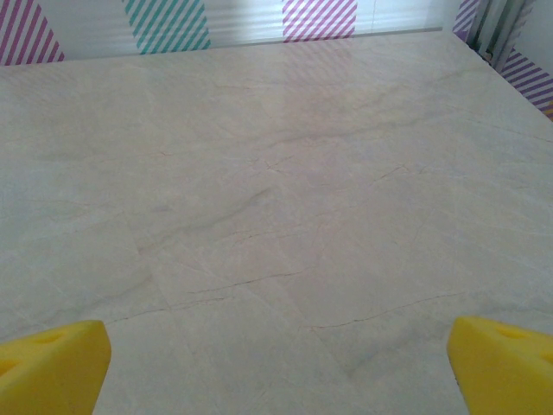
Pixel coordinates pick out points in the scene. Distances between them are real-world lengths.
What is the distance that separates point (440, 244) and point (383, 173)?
0.067 meters

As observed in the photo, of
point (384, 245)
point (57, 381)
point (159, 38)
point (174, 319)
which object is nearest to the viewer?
point (57, 381)

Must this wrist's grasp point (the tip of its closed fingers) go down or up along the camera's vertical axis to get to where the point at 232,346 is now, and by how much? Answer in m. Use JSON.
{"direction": "down", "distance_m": 0.033}

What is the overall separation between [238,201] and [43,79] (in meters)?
0.295

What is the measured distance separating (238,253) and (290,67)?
0.238 meters

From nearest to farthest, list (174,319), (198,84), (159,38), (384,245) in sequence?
(174,319)
(384,245)
(198,84)
(159,38)

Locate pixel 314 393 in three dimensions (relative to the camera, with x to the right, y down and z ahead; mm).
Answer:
(19, 83, 152)

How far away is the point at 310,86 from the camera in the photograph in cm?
33.3

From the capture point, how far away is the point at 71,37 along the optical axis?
0.388 m

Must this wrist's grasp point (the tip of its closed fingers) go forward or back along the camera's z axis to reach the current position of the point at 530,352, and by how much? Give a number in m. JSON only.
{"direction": "back", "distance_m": 0.024}

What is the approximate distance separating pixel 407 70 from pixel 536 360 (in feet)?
1.115

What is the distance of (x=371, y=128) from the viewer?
28.3 centimetres

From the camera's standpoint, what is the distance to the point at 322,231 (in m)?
0.213

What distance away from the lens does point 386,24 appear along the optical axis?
410mm

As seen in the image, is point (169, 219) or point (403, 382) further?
point (169, 219)

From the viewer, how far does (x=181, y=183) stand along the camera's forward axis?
9.74 inches

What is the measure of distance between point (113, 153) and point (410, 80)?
28.4 centimetres

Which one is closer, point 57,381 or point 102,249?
point 57,381

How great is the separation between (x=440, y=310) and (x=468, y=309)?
0.015m

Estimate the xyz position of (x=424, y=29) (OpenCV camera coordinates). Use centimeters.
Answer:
(19.0, -22.3, 41.9)

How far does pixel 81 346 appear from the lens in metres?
0.082

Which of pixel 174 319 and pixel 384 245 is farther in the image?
pixel 384 245

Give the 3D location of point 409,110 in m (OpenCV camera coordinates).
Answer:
(0.121, -0.087, 0.298)

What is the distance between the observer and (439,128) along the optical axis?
0.279m

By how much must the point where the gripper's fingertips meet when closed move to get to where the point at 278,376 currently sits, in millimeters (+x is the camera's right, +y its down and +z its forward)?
(1, 43, 65)

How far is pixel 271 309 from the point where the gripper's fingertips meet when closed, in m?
0.089

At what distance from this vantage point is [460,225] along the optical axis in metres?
0.212
